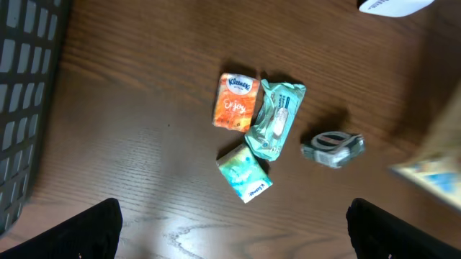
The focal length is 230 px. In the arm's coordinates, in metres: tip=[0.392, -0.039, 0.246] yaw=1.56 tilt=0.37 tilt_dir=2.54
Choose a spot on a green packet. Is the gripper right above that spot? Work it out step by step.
Green packet: pixel (247, 178)
Where the gripper would land: (194, 126)
Error right in the image ≈ 0.074 m
Error up in the image ≈ -0.073 m
Image right, in the arm's axes = (cos(yaw), sin(yaw)) = (cos(1.56), sin(1.56)) = (0.011, 1.000)
Image up, in the arm's axes = (-sin(yaw), cos(yaw)) = (-1.000, 0.011)
Move = error right · image right + error up · image up = 0.074 · (0.011, 1.000) + (-0.073) · (-1.000, 0.011) = (0.074, 0.073) m
New position = tip + move = (0.392, -0.039) + (0.074, 0.073) = (0.466, 0.034) m
Distance to move = √(0.074² + 0.073²) = 0.104 m
Lined up (within 0.02 m)? 0.104 ≥ 0.02, so no
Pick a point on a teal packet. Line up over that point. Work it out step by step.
Teal packet: pixel (266, 135)
Where the gripper would land: (194, 126)
Error right in the image ≈ 0.099 m
Error up in the image ≈ -0.010 m
Image right, in the arm's axes = (cos(yaw), sin(yaw)) = (cos(1.56), sin(1.56)) = (0.011, 1.000)
Image up, in the arm's axes = (-sin(yaw), cos(yaw)) = (-1.000, 0.011)
Move = error right · image right + error up · image up = 0.099 · (0.011, 1.000) + (-0.010) · (-1.000, 0.011) = (0.011, 0.099) m
New position = tip + move = (0.392, -0.039) + (0.011, 0.099) = (0.403, 0.060) m
Distance to move = √(0.011² + 0.099²) = 0.100 m
Lined up before moving (within 0.02 m)? 0.100 ≥ 0.02, so no
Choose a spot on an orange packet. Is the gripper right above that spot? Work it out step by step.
Orange packet: pixel (239, 86)
Where the gripper would land: (194, 126)
Error right in the image ≈ 0.058 m
Error up in the image ≈ 0.057 m
Image right, in the arm's axes = (cos(yaw), sin(yaw)) = (cos(1.56), sin(1.56)) = (0.011, 1.000)
Image up, in the arm's axes = (-sin(yaw), cos(yaw)) = (-1.000, 0.011)
Move = error right · image right + error up · image up = 0.058 · (0.011, 1.000) + 0.057 · (-1.000, 0.011) = (-0.056, 0.059) m
New position = tip + move = (0.392, -0.039) + (-0.056, 0.059) = (0.336, 0.020) m
Distance to move = √((-0.056)² + 0.059²) = 0.081 m
Lined up (within 0.02 m)? 0.081 ≥ 0.02, so no
